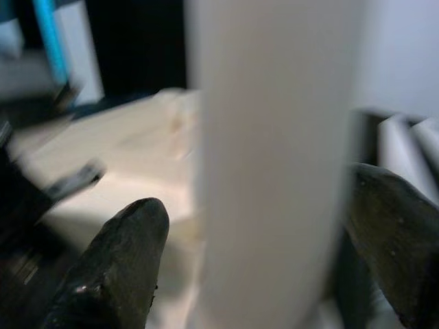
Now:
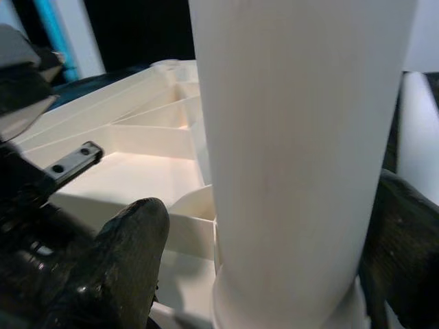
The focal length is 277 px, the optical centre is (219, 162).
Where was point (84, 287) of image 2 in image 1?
on the gripper
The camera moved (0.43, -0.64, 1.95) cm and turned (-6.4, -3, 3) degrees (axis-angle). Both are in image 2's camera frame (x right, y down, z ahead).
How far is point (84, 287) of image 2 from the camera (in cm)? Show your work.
Match in image 1: it moves with the camera, so can't triangulate
Estimated depth ≈ 5.6 cm
